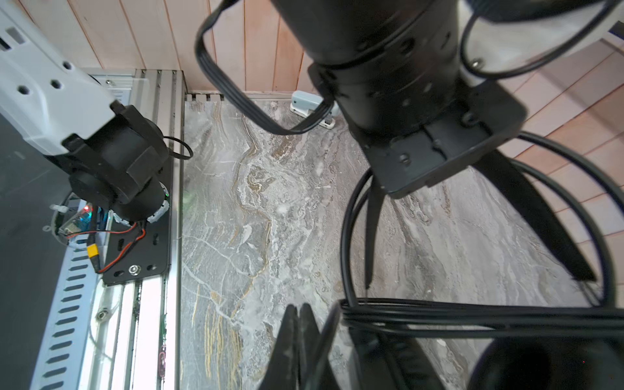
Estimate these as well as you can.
What distance is point 545,115 from the camera at?
Answer: I'd say 48.0 centimeters.
Does point 285,67 sit beyond the 70 centimeters mark from the camera?
Answer: no
Next: depth of point 121,82 minus depth of point 454,19.
Answer: Just about 35.9 centimeters.
What is the direct line distance between point 285,67 and point 313,369?
Answer: Close to 59.1 centimeters.
Which is the more distant of point 313,369 and point 320,181?
Answer: I think point 320,181.
